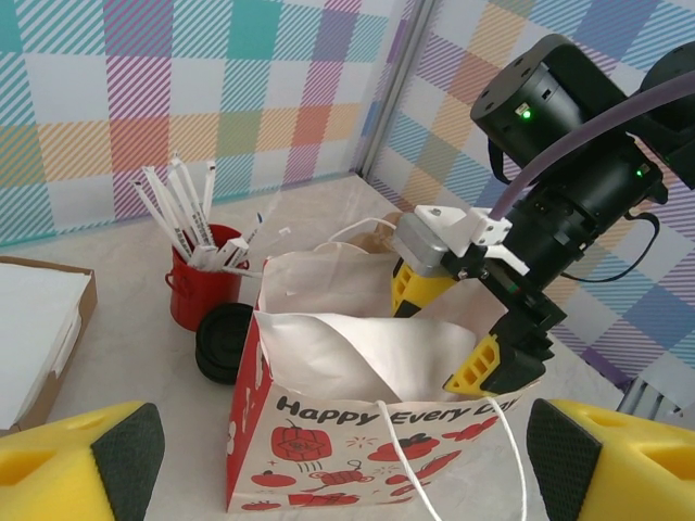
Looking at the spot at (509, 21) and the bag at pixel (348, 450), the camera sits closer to the bag at pixel (348, 450).
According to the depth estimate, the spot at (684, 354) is 72 cm from the camera.
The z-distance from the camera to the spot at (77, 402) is 46 cm.
